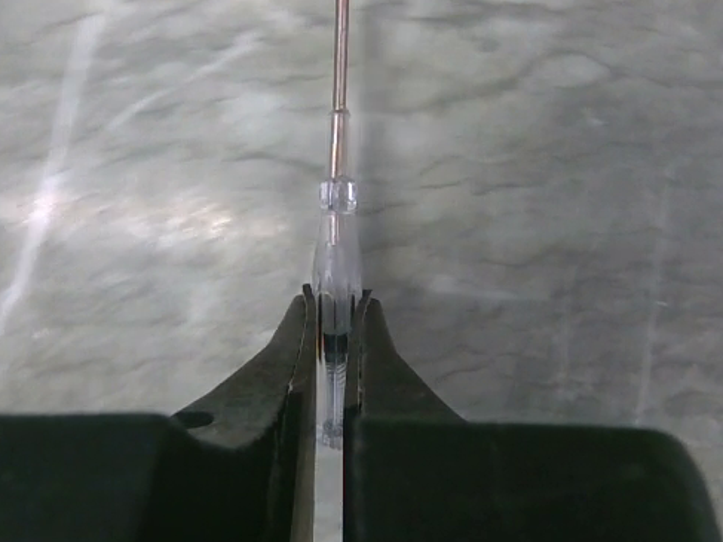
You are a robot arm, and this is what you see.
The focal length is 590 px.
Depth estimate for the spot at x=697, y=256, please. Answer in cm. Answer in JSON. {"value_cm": 15.2}
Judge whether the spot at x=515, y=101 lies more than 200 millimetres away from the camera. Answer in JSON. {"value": false}
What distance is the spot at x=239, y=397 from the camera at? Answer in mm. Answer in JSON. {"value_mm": 85}
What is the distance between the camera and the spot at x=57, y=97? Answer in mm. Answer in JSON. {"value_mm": 149}
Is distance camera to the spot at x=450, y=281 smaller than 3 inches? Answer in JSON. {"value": false}
